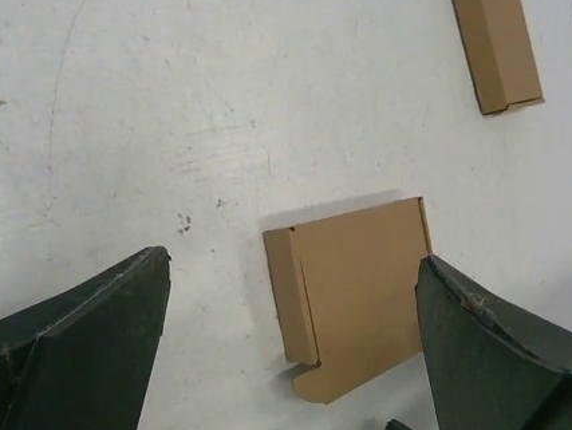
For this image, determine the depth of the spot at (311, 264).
Approximately 0.317 meters.
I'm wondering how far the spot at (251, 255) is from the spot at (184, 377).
approx 0.080 meters
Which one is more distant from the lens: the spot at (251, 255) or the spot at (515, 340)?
That's the spot at (251, 255).
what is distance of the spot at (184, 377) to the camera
Close to 0.290 meters.
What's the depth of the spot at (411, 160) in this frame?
The camera is 0.427 meters from the spot at (411, 160).
